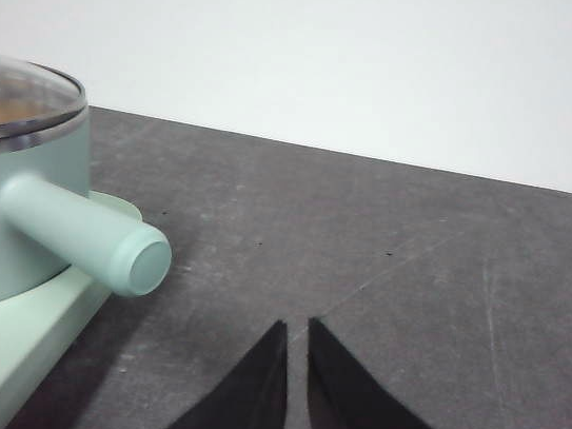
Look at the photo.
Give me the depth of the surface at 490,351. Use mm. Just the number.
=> 356
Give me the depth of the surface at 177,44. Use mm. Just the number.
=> 693
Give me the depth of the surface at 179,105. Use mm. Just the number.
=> 734
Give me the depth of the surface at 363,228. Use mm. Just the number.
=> 508
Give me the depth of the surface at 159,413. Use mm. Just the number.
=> 266
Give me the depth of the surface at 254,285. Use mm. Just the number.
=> 388
